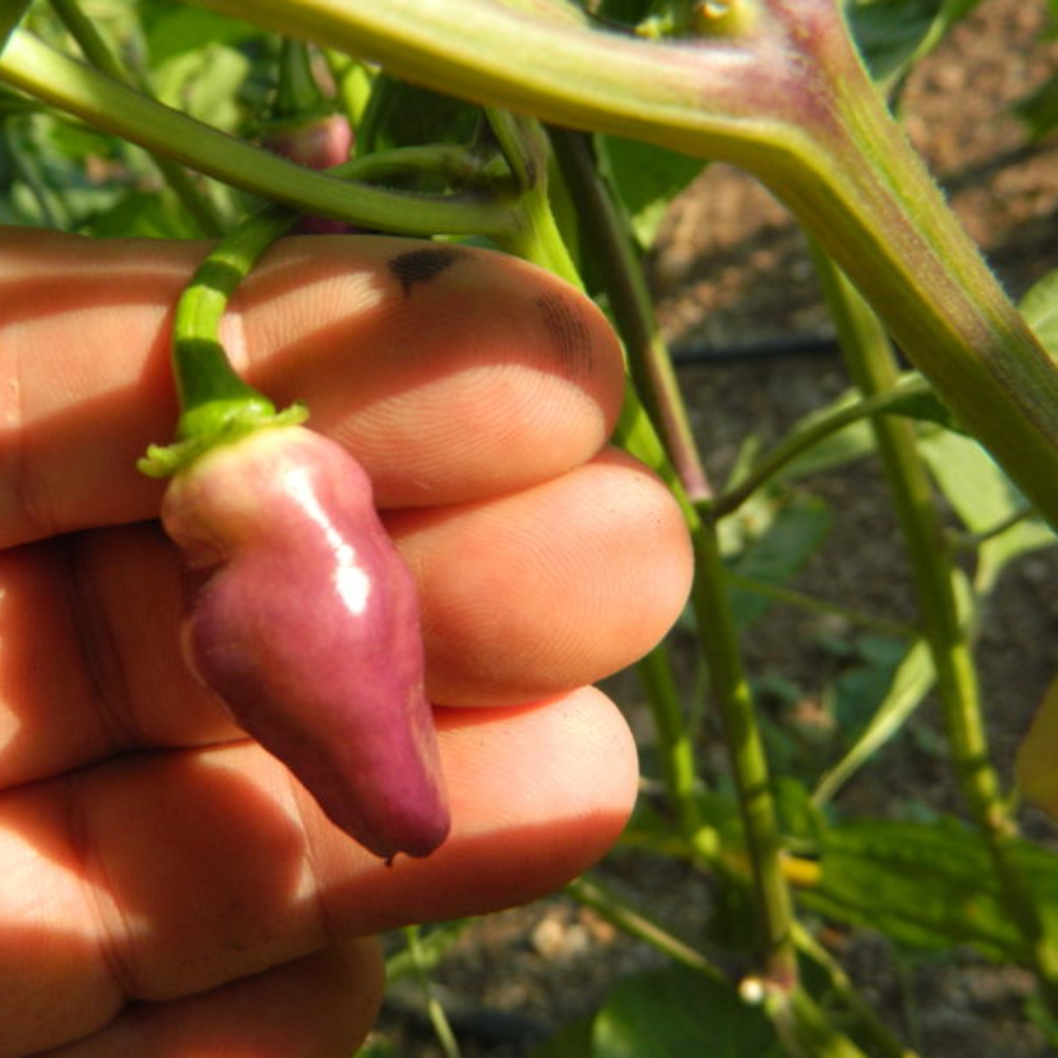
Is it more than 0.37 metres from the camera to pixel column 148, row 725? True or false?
False

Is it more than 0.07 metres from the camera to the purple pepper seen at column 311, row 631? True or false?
True

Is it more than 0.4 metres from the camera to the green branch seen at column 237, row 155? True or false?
False

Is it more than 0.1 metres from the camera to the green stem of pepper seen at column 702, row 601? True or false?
True

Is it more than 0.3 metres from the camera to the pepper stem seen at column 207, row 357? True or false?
False

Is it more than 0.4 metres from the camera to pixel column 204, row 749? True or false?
False

